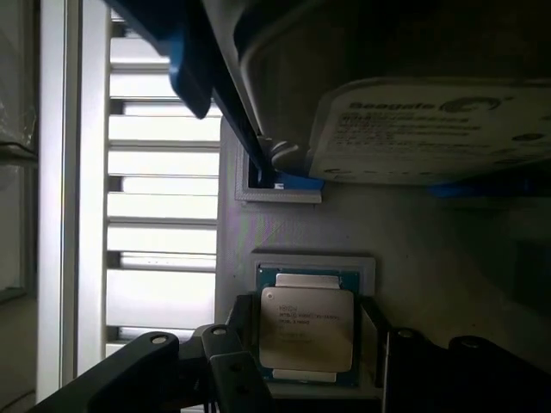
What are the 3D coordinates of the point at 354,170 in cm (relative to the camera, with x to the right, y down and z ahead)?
(2.8, -1.4, 11.8)

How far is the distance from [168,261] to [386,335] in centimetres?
11.5

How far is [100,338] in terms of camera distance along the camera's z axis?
7.01 inches

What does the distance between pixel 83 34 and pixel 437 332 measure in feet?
0.774

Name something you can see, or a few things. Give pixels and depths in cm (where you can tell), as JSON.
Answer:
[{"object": "cpu", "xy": [307, 330], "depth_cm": 13.8}, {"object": "grey holder", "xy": [368, 274], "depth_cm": 15.3}, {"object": "silver hard drive", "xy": [422, 129]}]

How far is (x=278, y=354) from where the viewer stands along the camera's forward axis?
0.139m

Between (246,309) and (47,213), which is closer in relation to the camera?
(246,309)

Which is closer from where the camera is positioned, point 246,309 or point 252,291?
point 246,309

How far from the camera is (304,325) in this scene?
13.9 cm

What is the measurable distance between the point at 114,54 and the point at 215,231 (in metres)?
0.107

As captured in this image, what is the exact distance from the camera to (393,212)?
16.0 cm

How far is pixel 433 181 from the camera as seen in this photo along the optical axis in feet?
0.458

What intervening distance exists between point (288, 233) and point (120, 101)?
114 millimetres

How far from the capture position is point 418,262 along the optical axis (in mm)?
160

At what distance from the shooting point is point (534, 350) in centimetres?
15.7

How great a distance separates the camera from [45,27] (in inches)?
6.94

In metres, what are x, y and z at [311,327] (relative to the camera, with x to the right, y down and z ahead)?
(0.015, 0.048, 0.138)
